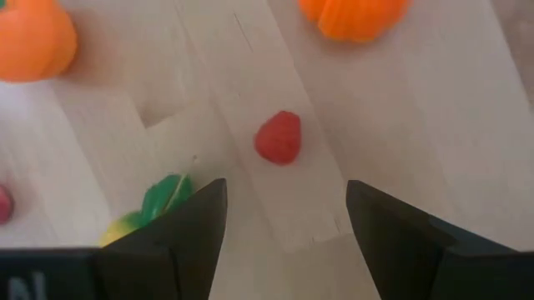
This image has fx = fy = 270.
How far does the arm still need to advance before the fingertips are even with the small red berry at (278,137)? 3.1 centimeters
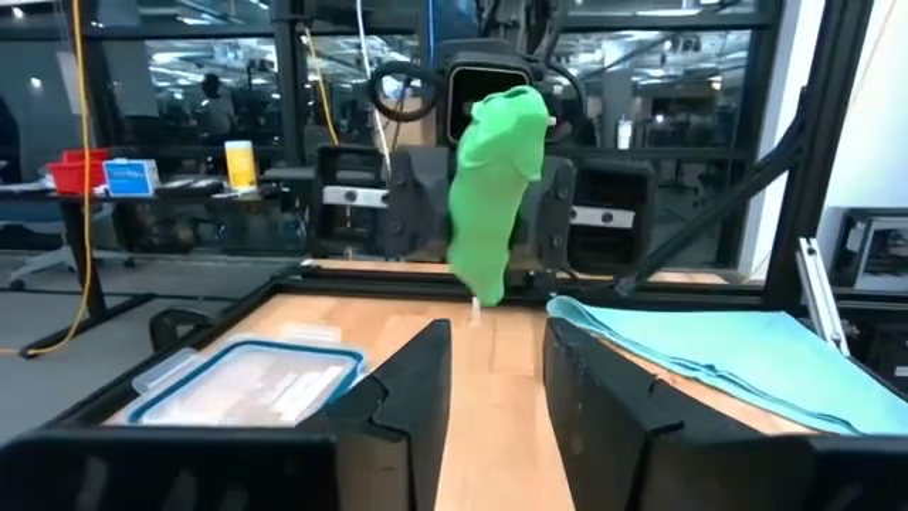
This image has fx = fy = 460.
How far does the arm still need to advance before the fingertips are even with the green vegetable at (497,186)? 5.2 centimeters
